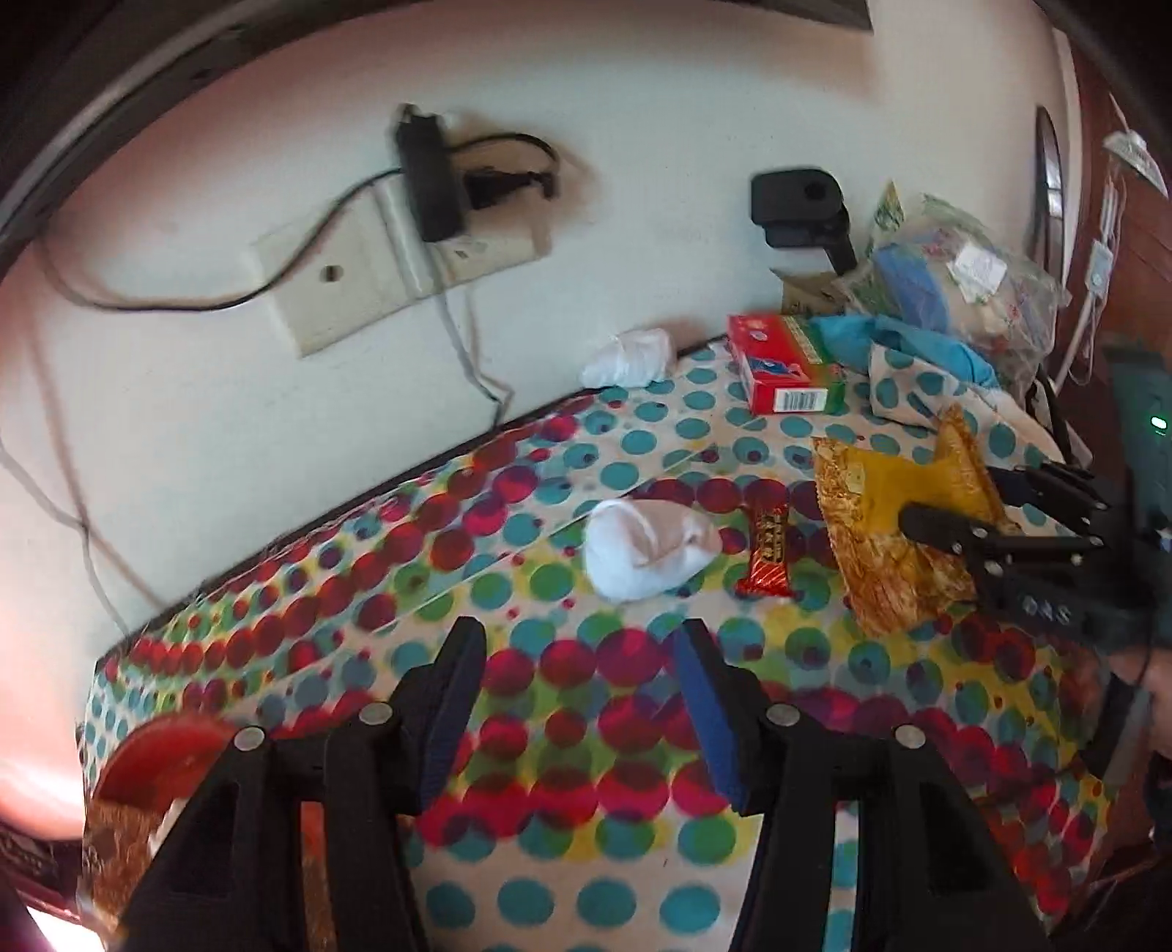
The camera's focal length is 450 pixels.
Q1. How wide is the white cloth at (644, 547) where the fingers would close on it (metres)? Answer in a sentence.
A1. From the image, the width of the white cloth at (644, 547) is estimated at 0.068 metres.

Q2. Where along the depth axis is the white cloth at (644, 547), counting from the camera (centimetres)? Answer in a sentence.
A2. Along the camera's viewing axis, the white cloth at (644, 547) is 20.0 centimetres out.

